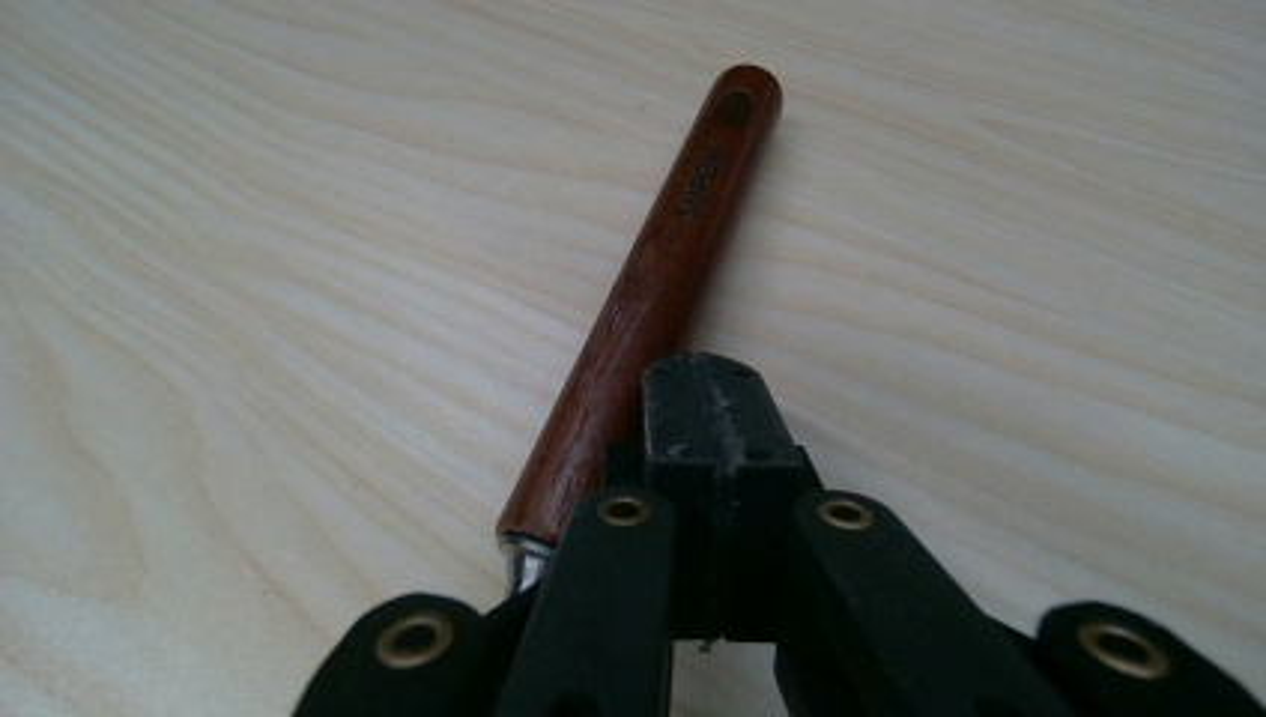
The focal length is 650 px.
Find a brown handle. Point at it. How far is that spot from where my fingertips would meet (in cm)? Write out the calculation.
Where the fingertips would meet: at (683, 396), depth ≈ 11.2 cm
Brown handle: at (643, 321), depth ≈ 10.5 cm
Ahead = object depth − fingertip depth = 10.5 − 11.2 = -0.7 cm
Right of the fingertips ≈ -0.7 cm
Down from the fingertips ≈ -1.2 cm
Total distance = √(ahead² + right² + down²) = √((-0.7)² + (-0.7)² + (-1.2)²) = 1.6 cm
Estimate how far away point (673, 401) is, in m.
0.09
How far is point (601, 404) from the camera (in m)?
0.10
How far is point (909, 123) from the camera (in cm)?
16.8
